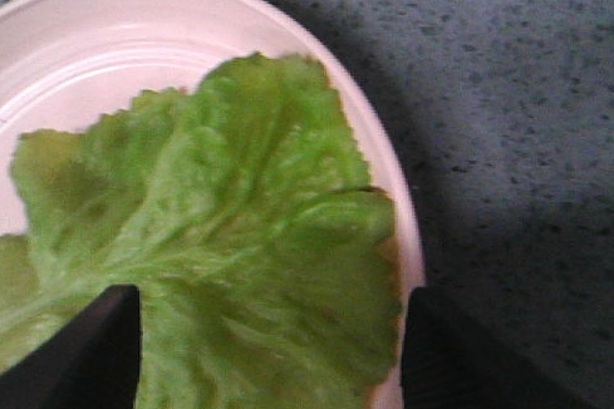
**how far to the pink plate from gripper tips in each direction
Report lengths in mm. Use signs: + is right and up and forward.**
(-69, 35, 104)

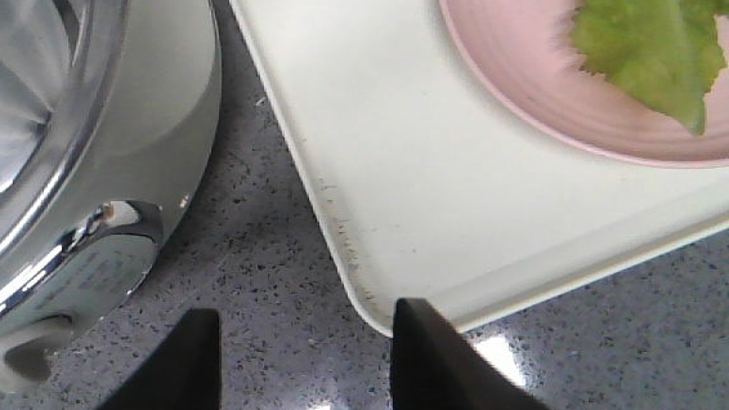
**how far to the round pink plate from gripper tips in each direction
Report lengths in mm. Use signs: + is right and up and forward.**
(103, 35, 217)

